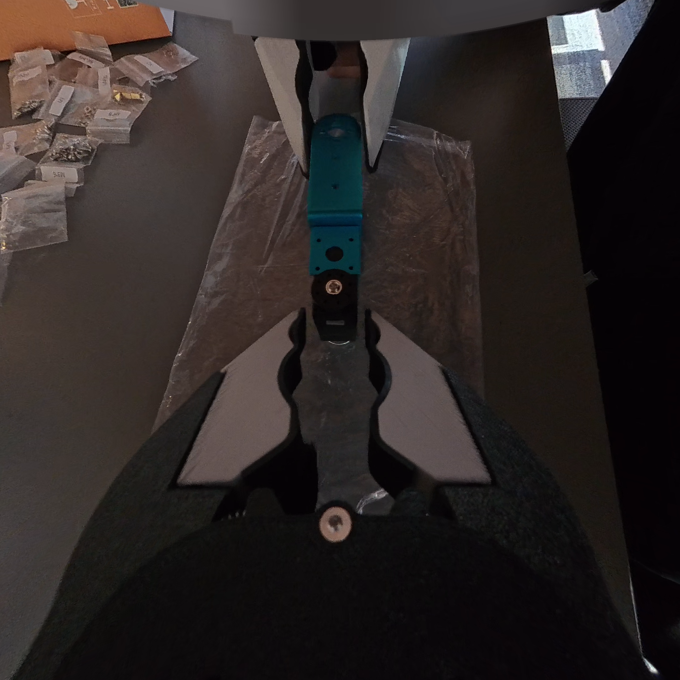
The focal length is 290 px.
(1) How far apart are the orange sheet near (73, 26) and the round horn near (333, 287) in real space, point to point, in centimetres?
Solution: About 37.1 centimetres, straight-line.
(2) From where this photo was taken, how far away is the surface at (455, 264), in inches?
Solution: 7.2 inches or so.
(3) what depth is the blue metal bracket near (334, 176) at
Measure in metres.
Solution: The depth is 0.136 metres.
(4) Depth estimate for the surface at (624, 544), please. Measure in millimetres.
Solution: 132 millimetres or so.
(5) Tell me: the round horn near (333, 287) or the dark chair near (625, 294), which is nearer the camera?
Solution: The round horn is nearer the lens.
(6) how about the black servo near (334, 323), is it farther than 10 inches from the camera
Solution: No.
